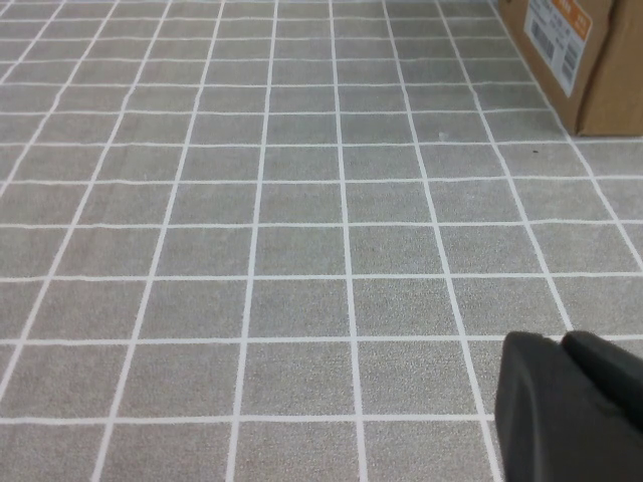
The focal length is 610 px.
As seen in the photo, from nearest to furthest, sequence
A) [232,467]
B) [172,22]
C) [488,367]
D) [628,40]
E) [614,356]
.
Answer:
[614,356], [232,467], [488,367], [628,40], [172,22]

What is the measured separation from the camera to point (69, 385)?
25.6 centimetres

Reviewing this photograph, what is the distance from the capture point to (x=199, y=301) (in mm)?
290

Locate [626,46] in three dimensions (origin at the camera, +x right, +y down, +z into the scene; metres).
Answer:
(0.175, -0.119, 0.349)

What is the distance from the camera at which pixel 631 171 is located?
36.7 centimetres

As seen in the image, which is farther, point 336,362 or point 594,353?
point 336,362

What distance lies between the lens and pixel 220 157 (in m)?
0.381

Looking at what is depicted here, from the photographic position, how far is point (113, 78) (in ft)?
1.498

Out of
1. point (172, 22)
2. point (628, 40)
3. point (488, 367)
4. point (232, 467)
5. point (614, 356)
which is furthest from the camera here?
point (172, 22)

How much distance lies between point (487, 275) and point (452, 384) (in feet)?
0.230

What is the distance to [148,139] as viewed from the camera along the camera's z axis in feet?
1.299

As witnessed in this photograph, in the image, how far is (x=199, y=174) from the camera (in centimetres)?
36.8

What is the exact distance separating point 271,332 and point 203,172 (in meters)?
0.135

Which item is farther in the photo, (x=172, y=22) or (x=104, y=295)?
(x=172, y=22)

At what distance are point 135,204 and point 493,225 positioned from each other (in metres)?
0.200

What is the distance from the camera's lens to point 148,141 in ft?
1.293

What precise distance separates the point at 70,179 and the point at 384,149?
191 mm

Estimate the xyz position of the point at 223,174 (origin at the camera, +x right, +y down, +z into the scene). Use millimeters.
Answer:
(-57, -49, 367)

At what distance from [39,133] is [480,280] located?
296 mm

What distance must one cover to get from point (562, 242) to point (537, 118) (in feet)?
0.412

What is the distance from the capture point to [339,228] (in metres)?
0.329

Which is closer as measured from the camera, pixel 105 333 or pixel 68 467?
pixel 68 467

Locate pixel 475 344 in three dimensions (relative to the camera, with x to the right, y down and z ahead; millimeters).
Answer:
(70, 40, 271)
